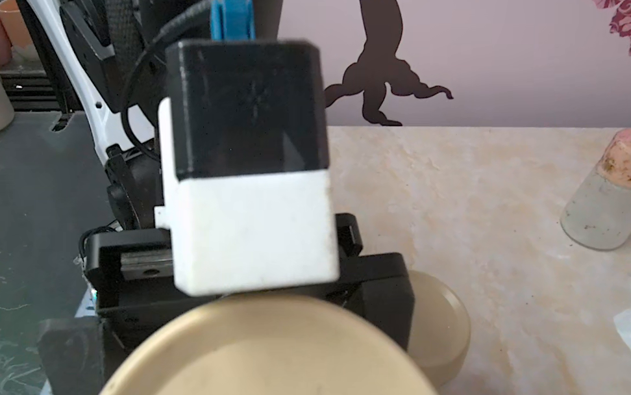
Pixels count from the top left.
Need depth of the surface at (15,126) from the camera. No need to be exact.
Around 68 cm.
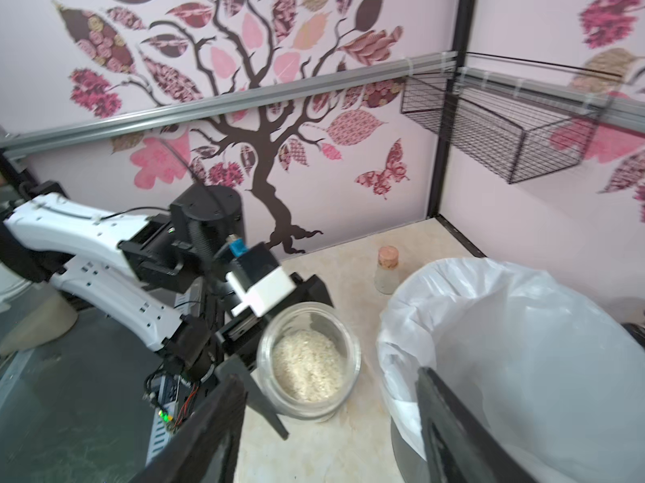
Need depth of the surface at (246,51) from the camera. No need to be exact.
Around 56 cm.
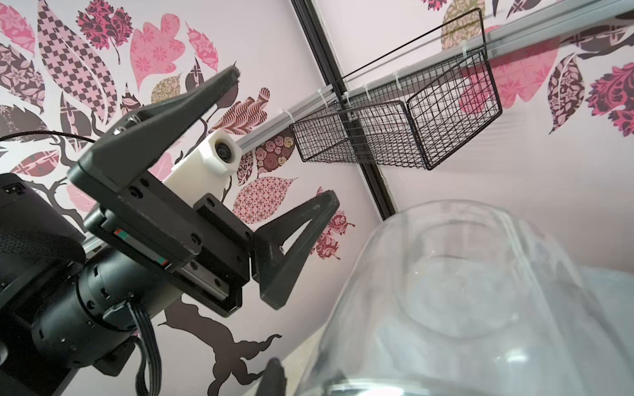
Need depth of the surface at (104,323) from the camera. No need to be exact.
Around 18 cm.
